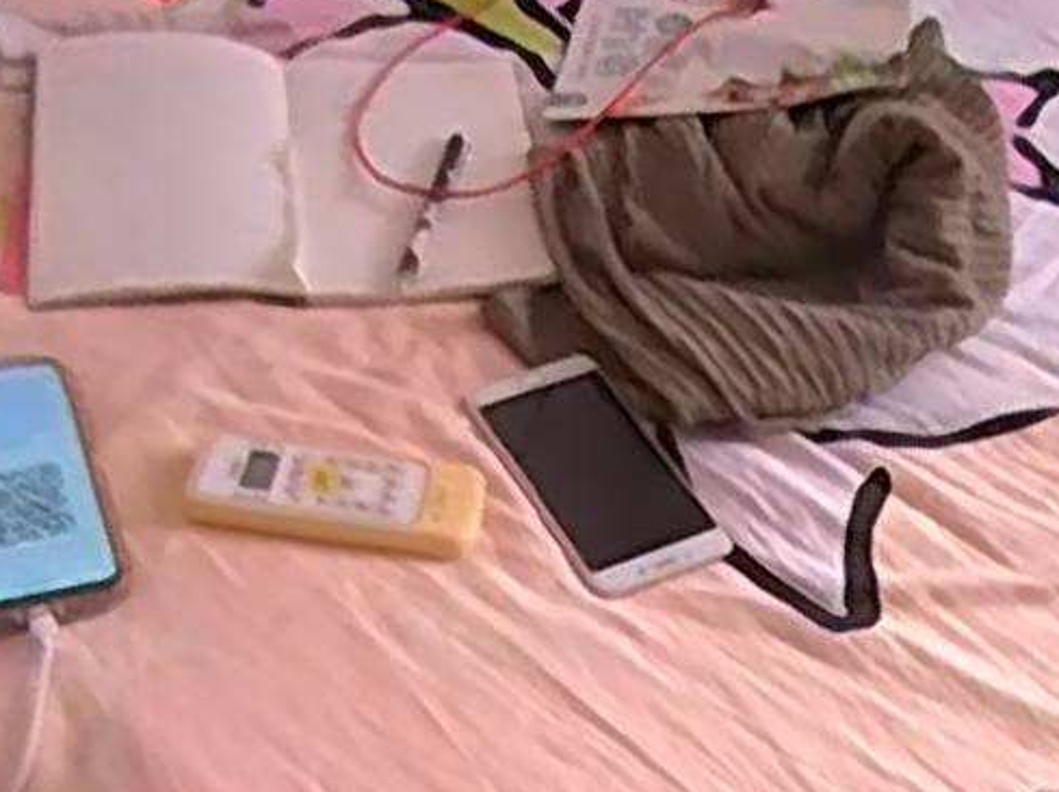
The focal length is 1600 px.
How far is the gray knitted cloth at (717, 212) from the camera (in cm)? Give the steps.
Edge pixels: (494, 332), (1009, 166)
Actual span parallel to the image plane ≈ 28.8 cm
Apparent span = √((1009 − 494)² + (332 − 166)²) = 541 px
Depth = focal length × actual span ÷ apparent span = 1600 × 28.8 ÷ 541 = 85.2 cm
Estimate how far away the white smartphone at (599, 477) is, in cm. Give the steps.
Edge pixels: (526, 371), (669, 579)
Actual span parallel to the image plane ≈ 12.4 cm
Apparent span = √((669 − 526)² + (579 − 371)²) = 252 px
Depth = focal length × actual span ÷ apparent span = 1600 × 12.4 ÷ 252 = 78.7 cm
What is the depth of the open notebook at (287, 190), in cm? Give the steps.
Edge pixels: (29, 169), (527, 159)
Actual span parallel to the image plane ≈ 27.8 cm
Apparent span = √((527 − 29)² + (169 − 159)²) = 498 px
Depth = focal length × actual span ÷ apparent span = 1600 × 27.8 ÷ 498 = 89.3 cm
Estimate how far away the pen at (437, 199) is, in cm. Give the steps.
Edge pixels: (463, 132), (402, 285)
Actual span parallel to the image plane ≈ 9.2 cm
Apparent span = √((463 − 402)² + (285 − 132)²) = 165 px
Depth = focal length × actual span ÷ apparent span = 1600 × 9.2 ÷ 165 = 89.2 cm
